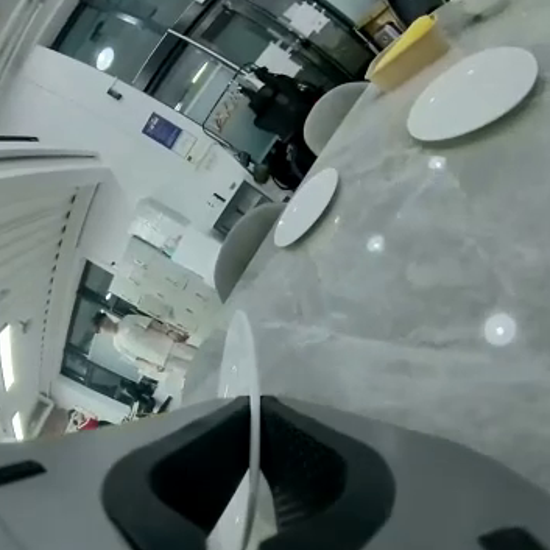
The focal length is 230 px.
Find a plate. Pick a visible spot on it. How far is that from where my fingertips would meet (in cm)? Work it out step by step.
Where the fingertips would meet: pixel (245, 393), depth ~ 10.7 cm
Plate: pixel (313, 197), depth ~ 38.2 cm
Forward = object depth - fingertip depth = 38.2 - 10.7 = 27.5 cm
Right of the fingertips ~ 10.0 cm
Down from the fingertips ~ -20.0 cm
Straight-line distance = sqrt(forward**2 + right**2 + down**2) = sqrt(27.5**2 + 10.0**2 + (-20.0)**2) = 35.4 cm
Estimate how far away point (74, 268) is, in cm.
318.3
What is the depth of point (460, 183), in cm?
14.1
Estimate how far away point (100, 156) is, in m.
2.53
